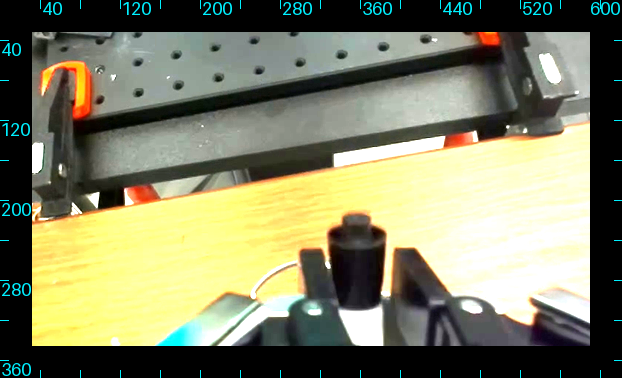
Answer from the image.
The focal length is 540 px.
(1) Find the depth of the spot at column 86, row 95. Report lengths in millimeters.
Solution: That's 335 millimeters.
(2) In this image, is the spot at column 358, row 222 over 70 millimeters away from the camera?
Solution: Yes.
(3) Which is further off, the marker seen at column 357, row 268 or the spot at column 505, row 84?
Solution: The spot at column 505, row 84.
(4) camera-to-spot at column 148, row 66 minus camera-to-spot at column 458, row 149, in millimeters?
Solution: The spot at column 148, row 66 sits 56 millimeters further back.
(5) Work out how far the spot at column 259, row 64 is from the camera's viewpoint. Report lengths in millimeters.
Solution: I'd say 344 millimeters.
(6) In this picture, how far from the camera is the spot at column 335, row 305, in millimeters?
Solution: Somewhere near 126 millimeters.
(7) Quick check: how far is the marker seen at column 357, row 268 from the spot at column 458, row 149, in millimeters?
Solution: Looks like 158 millimeters.
